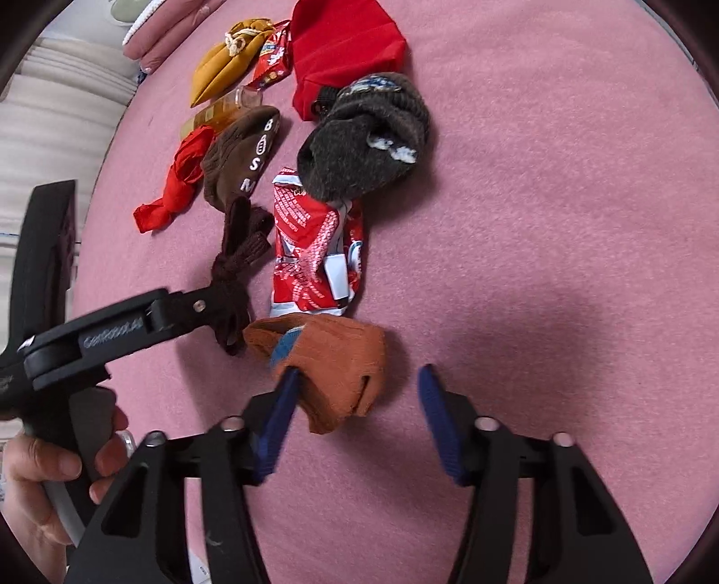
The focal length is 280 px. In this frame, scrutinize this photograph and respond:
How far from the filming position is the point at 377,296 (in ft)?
0.461

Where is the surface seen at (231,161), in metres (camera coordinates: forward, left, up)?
(0.181, 0.100, 0.109)

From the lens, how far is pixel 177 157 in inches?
7.93

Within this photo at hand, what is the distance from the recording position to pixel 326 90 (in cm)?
12.2

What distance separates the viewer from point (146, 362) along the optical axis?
0.266 metres

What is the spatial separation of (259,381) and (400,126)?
0.558 feet

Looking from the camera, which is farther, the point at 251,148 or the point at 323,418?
the point at 251,148

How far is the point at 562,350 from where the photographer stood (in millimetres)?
99

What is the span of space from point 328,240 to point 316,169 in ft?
0.111

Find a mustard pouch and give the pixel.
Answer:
(229, 58)

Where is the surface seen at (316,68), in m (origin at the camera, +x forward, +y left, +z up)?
(0.119, 0.025, 0.138)

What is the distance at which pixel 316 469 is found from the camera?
14.9 cm

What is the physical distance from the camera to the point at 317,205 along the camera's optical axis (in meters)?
0.128

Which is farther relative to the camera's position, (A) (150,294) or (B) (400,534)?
(B) (400,534)

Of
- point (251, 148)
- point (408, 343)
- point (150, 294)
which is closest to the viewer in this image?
point (150, 294)

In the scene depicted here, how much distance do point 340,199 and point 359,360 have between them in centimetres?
7.0

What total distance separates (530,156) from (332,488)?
0.221 m

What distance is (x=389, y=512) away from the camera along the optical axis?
126 mm

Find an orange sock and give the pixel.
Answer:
[332,359]
